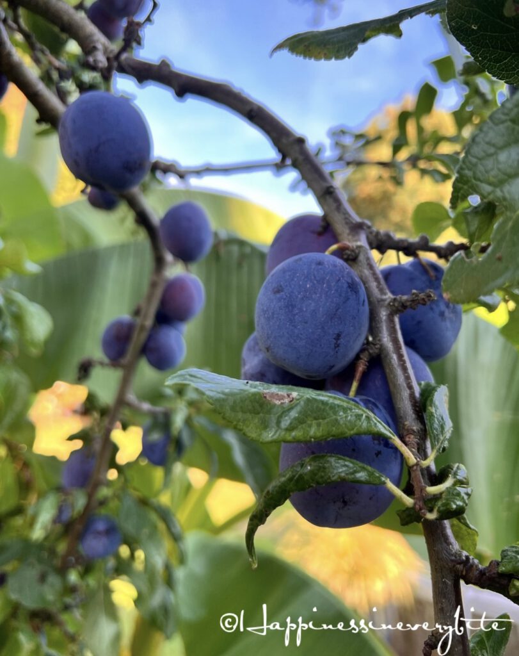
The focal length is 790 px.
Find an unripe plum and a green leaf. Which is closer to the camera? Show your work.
Unripe plum: at (347, 494), depth ≈ 21.8 cm
Green leaf: at (278, 409), depth ≈ 19.2 cm
Depths: 19.2 < 21.8
Closer: green leaf
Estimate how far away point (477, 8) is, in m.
0.197
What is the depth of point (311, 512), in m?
0.222
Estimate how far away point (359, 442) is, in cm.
21.9
